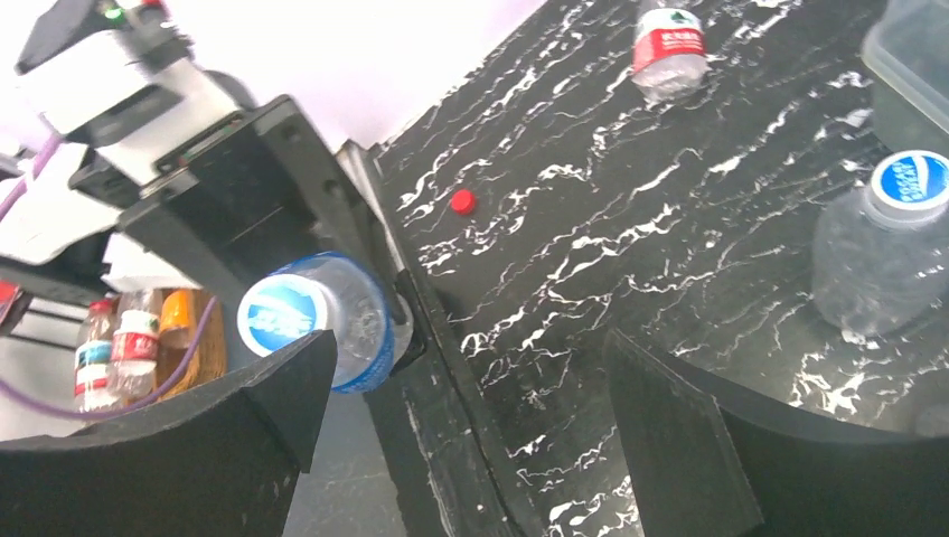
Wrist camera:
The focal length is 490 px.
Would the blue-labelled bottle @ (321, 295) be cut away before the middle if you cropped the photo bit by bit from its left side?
Yes
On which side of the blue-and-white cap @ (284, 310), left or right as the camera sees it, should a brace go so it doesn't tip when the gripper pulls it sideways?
Right
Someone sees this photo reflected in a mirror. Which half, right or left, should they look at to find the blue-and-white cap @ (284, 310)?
Right
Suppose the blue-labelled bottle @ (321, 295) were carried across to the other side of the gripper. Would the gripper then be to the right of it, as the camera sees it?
No
